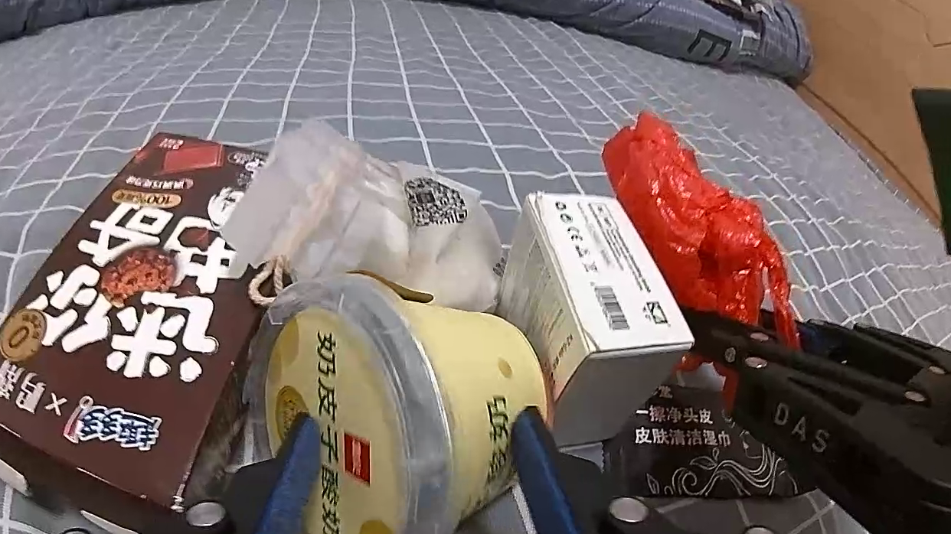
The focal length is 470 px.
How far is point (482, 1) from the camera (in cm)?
67.4
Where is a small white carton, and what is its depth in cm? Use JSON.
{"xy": [596, 301], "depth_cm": 13.0}
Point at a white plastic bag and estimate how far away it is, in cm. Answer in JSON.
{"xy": [389, 224], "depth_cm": 16.8}
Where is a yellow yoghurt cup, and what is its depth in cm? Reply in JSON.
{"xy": [412, 415], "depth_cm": 9.7}
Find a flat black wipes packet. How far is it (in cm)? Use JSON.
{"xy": [687, 446], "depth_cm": 17.4}
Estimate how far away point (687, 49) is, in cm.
72.5
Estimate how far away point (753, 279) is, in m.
0.150
